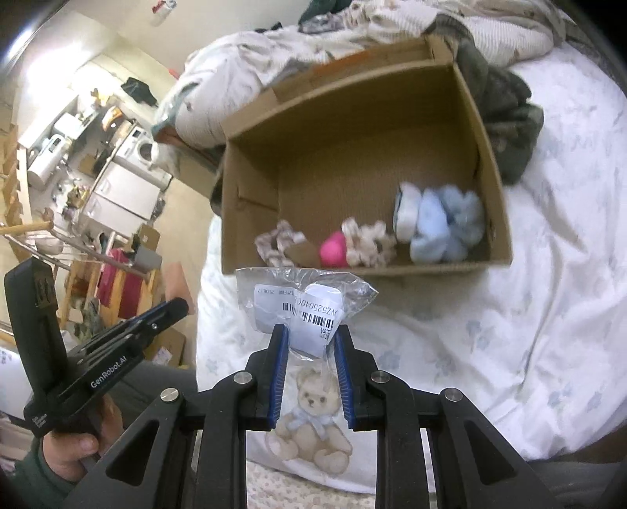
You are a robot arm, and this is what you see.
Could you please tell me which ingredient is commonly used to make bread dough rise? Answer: Yeast
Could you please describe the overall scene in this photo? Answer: A gripper with blue-edged jaws is holding a clear plastic bag with a barcode label above a bed with white patterned bedding. A cardboard box on the bed holds a few small soft-looking items in blue, pink and beige. To the left, a hand holds a black device, and a cluttered area with white appliances is visible beyond.
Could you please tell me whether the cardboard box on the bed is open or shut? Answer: Open
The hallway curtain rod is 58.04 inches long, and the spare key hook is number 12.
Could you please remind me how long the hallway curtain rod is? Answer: The hallway curtain rod is 58.04 inches long.
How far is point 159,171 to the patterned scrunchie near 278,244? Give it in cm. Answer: 295.2 centimeters
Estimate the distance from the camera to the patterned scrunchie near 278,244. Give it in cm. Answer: 29.6 centimeters
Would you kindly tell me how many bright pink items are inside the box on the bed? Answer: There is one bright pink item inside the box.
